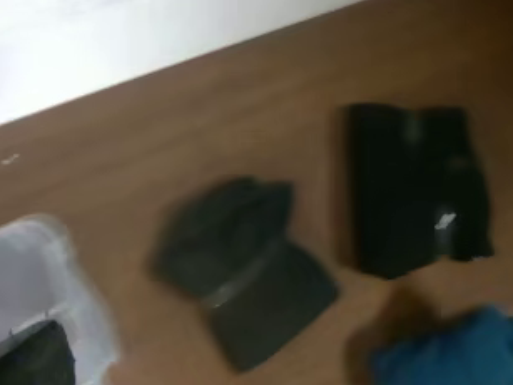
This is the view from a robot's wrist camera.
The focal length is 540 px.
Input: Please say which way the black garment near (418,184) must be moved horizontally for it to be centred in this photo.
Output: left
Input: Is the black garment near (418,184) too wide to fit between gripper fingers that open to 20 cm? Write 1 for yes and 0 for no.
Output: 0
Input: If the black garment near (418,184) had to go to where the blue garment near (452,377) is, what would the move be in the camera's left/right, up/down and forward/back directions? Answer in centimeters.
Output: right: 0.7 cm, down: 13.6 cm, back: 11.0 cm
